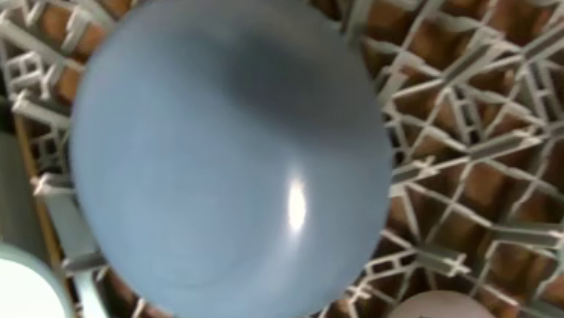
camera range to the surface at x=177, y=47: 23 cm.
camera range to the surface at x=12, y=169: 33 cm.
camera range to the surface at x=434, y=117: 35 cm.
